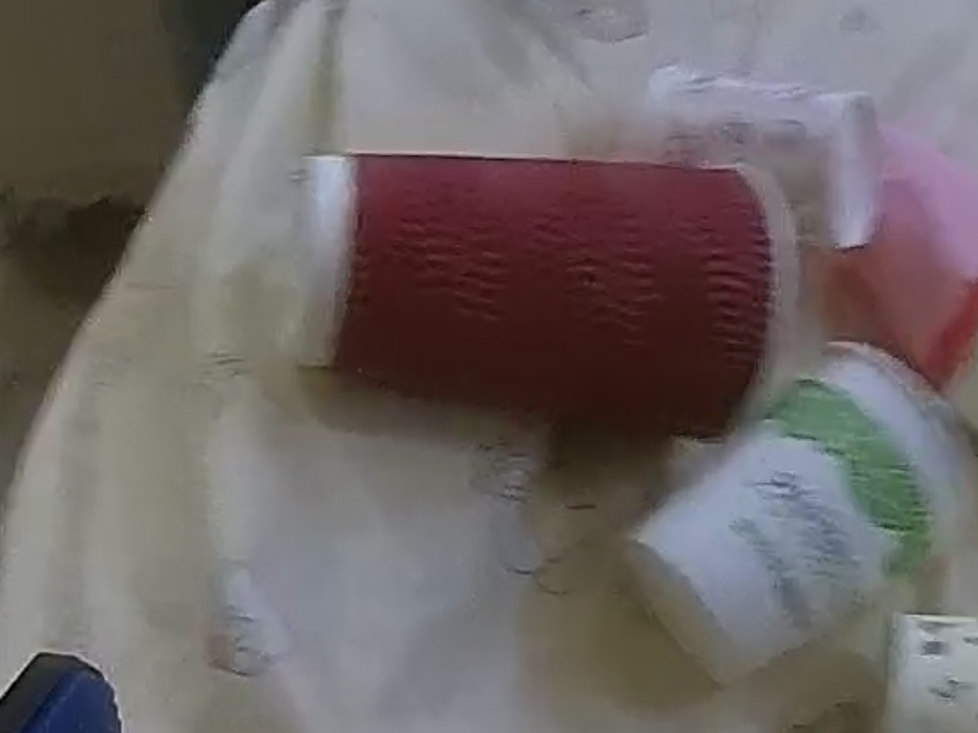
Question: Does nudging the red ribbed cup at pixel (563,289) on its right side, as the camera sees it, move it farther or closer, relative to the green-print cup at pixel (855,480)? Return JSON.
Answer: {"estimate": "farther"}

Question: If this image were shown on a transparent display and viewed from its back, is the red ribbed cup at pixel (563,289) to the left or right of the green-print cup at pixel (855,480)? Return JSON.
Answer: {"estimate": "right"}

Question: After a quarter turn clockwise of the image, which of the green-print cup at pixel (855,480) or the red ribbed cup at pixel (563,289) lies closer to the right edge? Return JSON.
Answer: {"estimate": "the red ribbed cup"}

